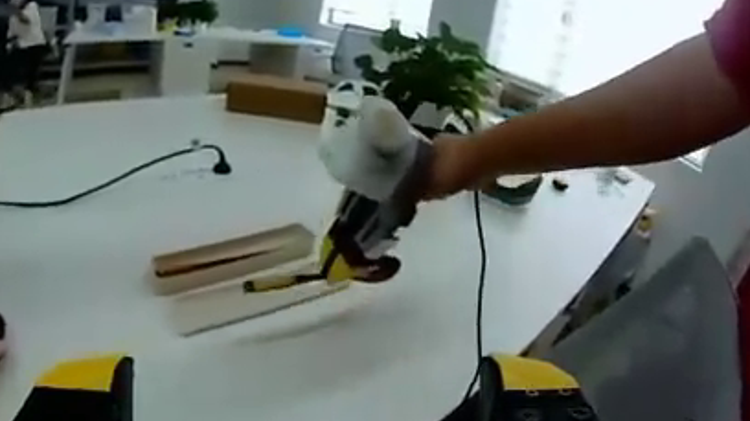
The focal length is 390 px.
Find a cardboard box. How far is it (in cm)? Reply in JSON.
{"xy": [254, 94], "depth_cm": 113.3}
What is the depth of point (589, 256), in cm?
67.5
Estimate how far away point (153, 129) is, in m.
0.920
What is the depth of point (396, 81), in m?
1.103
